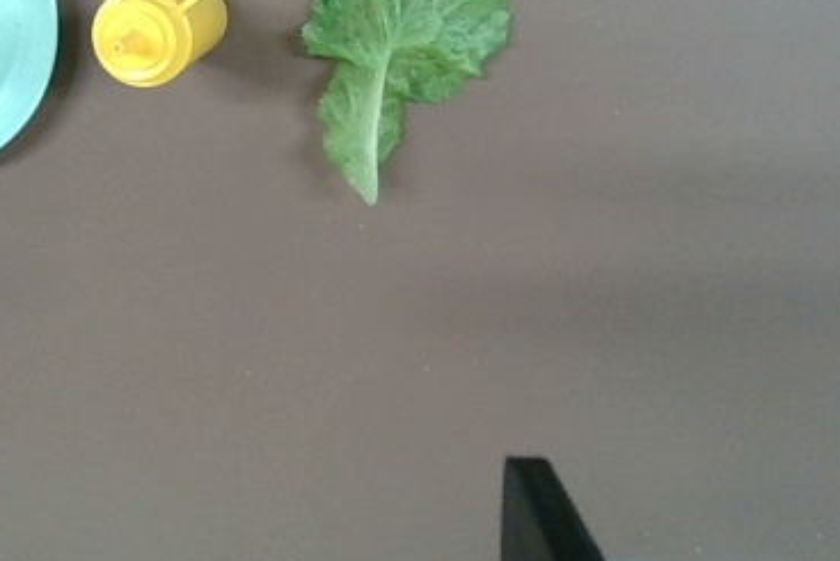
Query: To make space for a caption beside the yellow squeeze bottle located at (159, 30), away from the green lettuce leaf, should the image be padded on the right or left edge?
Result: left
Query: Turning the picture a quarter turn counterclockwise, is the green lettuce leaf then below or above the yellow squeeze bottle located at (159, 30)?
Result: above
